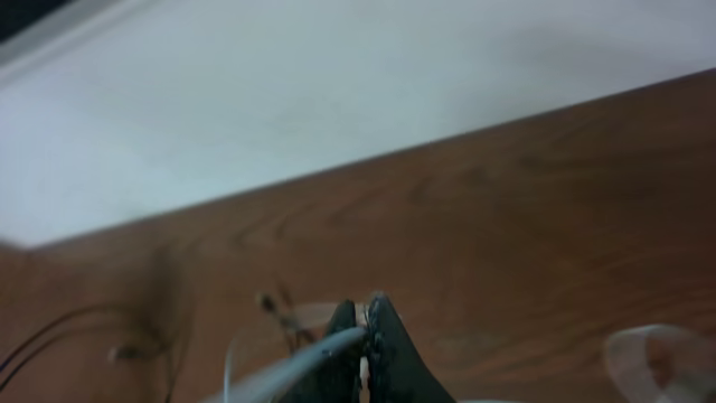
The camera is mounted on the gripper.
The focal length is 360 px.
the spot at (213, 386) range from camera:
545 millimeters
the spot at (205, 357) distance to camera:
574 millimeters
the spot at (427, 86) depth from viewpoint:
494 millimeters
farther from camera (the spot at (472, 48) vs the spot at (65, 234)):
The spot at (65, 234)
real distance the spot at (65, 234) to the spot at (213, 386):
623 millimeters
